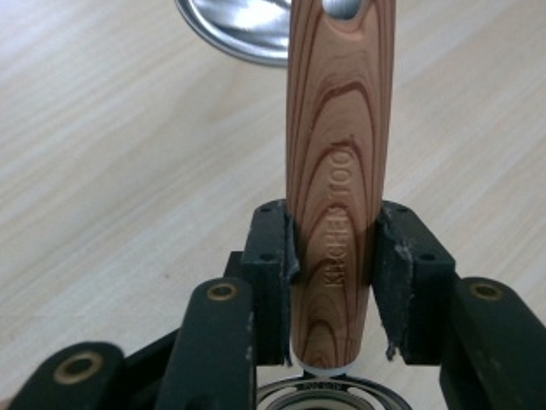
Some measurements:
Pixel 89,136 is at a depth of 21.5 centimetres.
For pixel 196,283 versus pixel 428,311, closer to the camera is pixel 428,311.
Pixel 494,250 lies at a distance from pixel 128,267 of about 19.2 centimetres.
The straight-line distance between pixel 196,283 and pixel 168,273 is 1.5 centimetres.
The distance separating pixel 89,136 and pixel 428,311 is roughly 20.1 centimetres.
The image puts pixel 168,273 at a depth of 19.0 centimetres.
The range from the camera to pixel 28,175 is 20.6 centimetres.
